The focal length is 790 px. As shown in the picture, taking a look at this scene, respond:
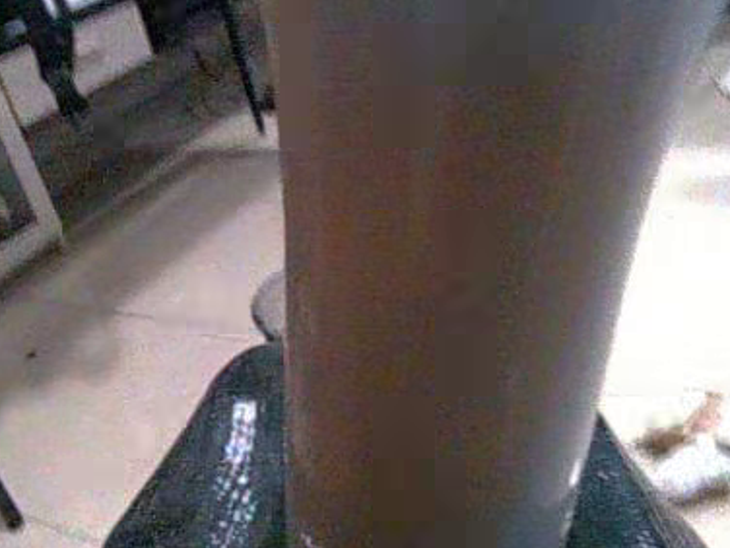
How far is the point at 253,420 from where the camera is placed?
6.6 centimetres

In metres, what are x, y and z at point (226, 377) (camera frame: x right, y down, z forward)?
(-0.013, 0.010, 0.074)

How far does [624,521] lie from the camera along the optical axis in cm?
6.1

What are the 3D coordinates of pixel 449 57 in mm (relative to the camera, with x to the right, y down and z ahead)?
(5, -13, 47)

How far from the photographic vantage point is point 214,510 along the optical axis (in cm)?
5.8

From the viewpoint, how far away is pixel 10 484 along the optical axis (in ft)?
3.853

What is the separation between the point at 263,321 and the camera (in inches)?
41.62

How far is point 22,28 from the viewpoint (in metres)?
0.995

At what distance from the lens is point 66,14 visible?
1.049m

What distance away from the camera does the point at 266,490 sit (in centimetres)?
6.0

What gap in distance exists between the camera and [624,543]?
0.060 metres

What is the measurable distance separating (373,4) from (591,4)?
12mm

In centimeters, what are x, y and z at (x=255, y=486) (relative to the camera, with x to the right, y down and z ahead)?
(-0.9, 1.7, 6.1)

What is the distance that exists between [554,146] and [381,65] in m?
0.012
